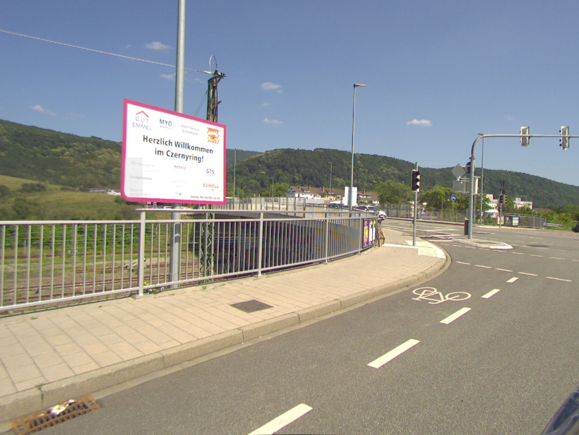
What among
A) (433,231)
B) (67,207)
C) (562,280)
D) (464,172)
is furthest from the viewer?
(433,231)

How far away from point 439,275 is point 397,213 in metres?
42.1

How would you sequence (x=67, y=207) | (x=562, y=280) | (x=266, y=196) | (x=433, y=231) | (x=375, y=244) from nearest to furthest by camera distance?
(x=67, y=207) → (x=562, y=280) → (x=375, y=244) → (x=433, y=231) → (x=266, y=196)

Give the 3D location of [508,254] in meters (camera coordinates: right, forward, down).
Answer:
(7.63, 12.36, 1.24)

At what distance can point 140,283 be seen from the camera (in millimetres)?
39984

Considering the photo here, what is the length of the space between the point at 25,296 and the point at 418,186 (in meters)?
35.6

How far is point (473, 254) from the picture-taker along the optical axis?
12453 mm

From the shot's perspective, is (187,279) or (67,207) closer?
(67,207)

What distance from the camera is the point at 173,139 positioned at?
614 centimetres

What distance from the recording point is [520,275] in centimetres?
850

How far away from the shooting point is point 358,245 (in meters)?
11.1

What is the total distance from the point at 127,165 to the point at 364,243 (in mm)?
8071

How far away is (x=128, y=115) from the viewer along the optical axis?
558cm

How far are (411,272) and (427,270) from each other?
74 centimetres

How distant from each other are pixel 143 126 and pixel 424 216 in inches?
1688

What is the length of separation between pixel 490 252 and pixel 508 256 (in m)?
1.04

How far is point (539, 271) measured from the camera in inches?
359

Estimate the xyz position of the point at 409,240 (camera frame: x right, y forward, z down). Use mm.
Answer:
(5587, 16565, 1048)

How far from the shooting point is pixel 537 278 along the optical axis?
809 centimetres

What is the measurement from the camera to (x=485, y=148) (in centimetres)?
3708

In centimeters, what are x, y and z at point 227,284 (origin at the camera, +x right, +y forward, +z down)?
(-689, 4061, 726)

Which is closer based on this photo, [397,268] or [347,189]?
[397,268]

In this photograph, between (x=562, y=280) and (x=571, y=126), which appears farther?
(x=571, y=126)
